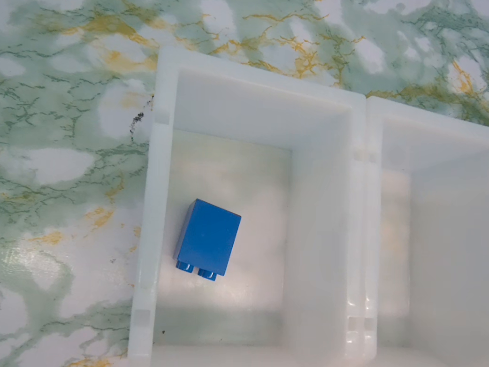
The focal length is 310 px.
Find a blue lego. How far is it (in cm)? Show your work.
Position in the image: (212, 224)
Endpoints: (181, 232), (232, 248)
Apparent size = sqrt((232 - 181)^2 + (248 - 232)^2) = 53 px
True size ≈ 3.4 cm
Depth = focal length * true size / apparent size = 310 * 3.4 / 53 = 19.9 cm
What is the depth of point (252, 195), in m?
0.244
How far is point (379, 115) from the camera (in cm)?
18.7
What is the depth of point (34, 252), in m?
0.202
